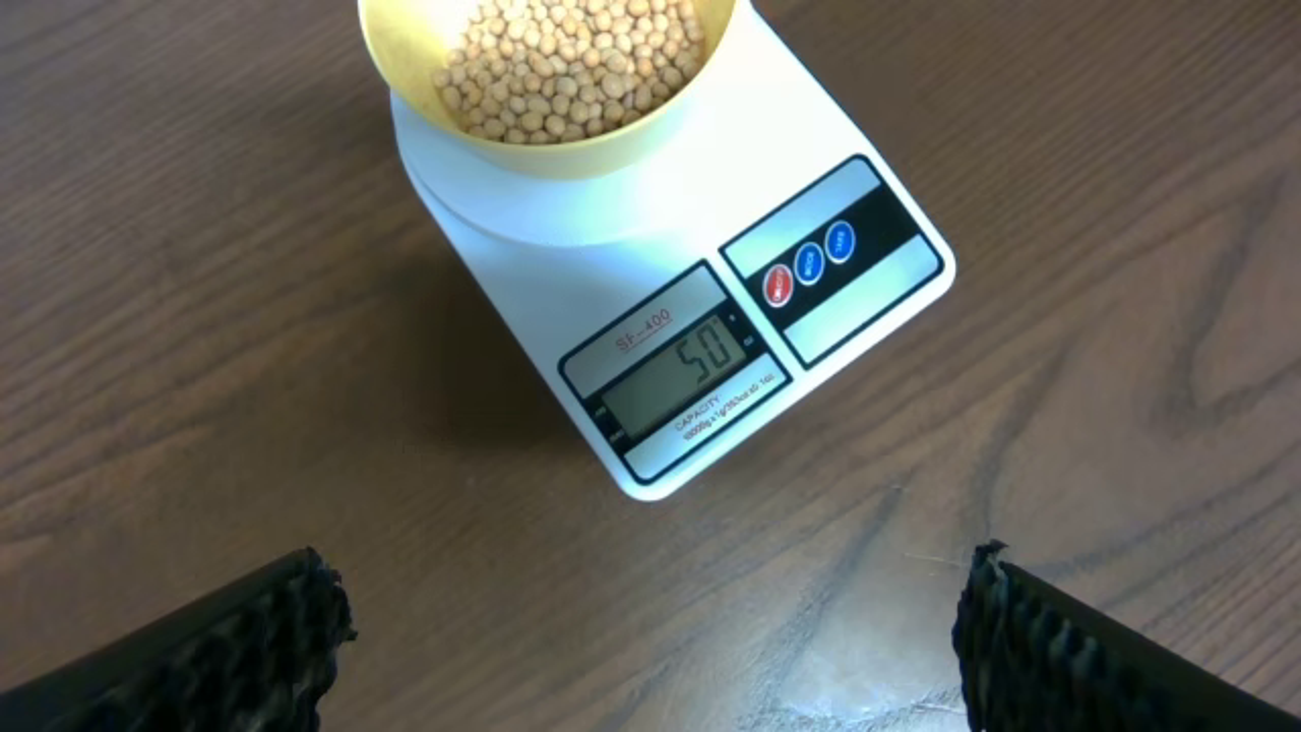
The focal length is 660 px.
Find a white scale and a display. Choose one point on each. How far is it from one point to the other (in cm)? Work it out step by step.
White scale: at (698, 275), depth ≈ 24.3 cm
Display: at (684, 369), depth ≈ 24.0 cm
Difference across the image ≈ 3.5 cm
Depth difference = 24.3 - 24.0 = 0.3 cm
Distance = √(difference across the image² + depth difference²) = √(3.5² + 0.3²) = 3.5 cm
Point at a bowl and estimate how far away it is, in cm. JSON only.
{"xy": [413, 29], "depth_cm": 21.3}
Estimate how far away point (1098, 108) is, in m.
0.272
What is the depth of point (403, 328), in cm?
26.7
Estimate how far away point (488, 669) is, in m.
0.240
